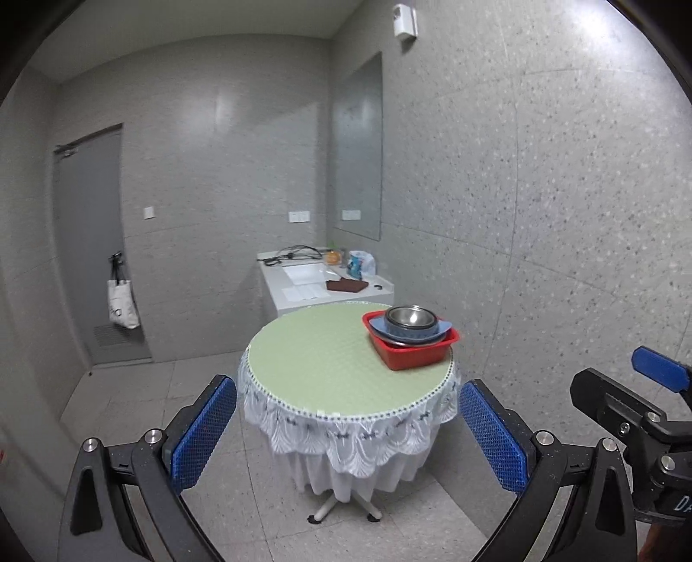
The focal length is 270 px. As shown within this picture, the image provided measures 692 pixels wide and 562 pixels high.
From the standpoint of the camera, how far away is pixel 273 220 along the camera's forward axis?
2.059 meters

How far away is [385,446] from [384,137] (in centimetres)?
136.1

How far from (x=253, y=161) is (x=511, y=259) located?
193.7 centimetres

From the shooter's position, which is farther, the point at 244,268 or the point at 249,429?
the point at 244,268

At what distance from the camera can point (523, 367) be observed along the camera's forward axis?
26.99 inches

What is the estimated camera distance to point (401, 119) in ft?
3.400

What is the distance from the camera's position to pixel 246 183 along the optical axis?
187.1cm

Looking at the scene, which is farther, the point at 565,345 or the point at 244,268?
the point at 244,268

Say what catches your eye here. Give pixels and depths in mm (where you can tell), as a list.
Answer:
- grey door (87, 242)
- red square basin (415, 350): 600 mm
- speckled wall (541, 216): 563 mm
- hanging tote bag (123, 303): 1652 mm
- white counter (339, 297)

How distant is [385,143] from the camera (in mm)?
1209

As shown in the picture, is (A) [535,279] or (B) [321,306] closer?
(A) [535,279]

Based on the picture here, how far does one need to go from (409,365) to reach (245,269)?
1.827 metres

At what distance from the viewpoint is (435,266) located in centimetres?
104.5

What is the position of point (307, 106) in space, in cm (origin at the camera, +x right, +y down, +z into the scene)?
(-32.2, -162.5, 179.3)

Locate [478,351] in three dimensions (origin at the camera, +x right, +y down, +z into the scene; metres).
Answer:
(0.483, 0.187, 0.874)

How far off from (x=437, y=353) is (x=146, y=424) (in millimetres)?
1956

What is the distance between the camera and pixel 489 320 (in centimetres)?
81.0

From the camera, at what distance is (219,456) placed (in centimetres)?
122.2
